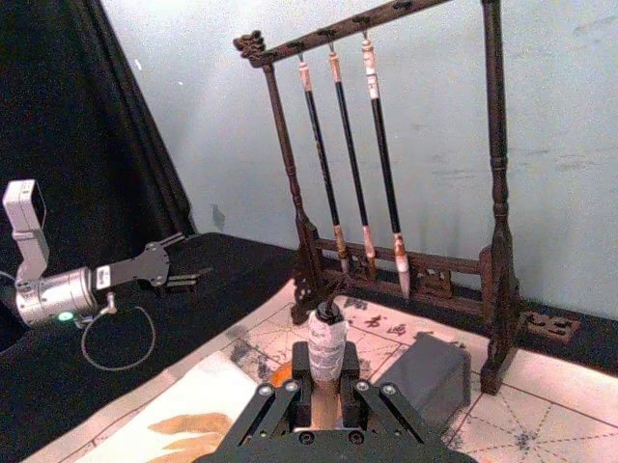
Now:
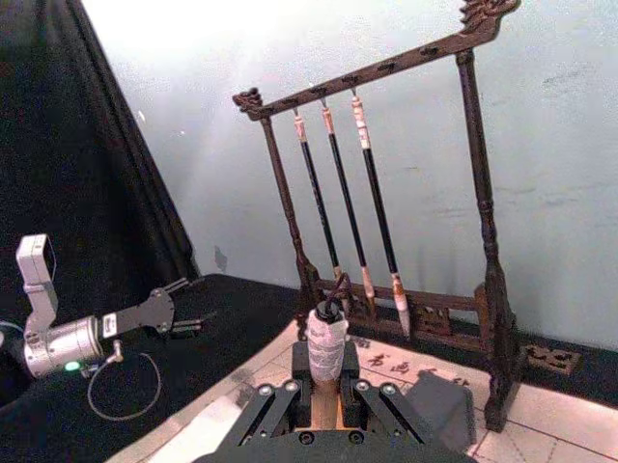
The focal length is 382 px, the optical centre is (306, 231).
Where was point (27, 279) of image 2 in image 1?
[15, 226]
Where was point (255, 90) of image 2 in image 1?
[258, 32]
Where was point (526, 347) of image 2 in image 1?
[526, 314]
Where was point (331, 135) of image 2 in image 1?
[338, 83]
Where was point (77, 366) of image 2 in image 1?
[71, 316]
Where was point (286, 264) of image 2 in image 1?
[285, 222]
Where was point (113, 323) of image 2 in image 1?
[107, 275]
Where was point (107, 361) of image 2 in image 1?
[101, 312]
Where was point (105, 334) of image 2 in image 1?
[99, 286]
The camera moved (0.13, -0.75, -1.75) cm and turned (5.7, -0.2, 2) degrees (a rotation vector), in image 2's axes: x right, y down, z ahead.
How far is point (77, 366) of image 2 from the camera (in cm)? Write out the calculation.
Match in image 1: (71, 316)
Lens distortion: small
Without the rotation = (71, 316) rotated by (-5.7, 0.2, -2) degrees = (70, 365)
Parallax in x = 70 − 77 = -7 px, too small to triangulate
Estimated depth ≈ 46.8 cm
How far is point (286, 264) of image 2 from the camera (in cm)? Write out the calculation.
Match in image 1: (285, 222)
Lens distortion: small
Without the rotation = (285, 222) rotated by (-5.7, 0.2, -2) degrees = (287, 261)
Parallax in y = 261 − 264 = -3 px, too small to triangulate
Estimated depth ≈ 80.1 cm
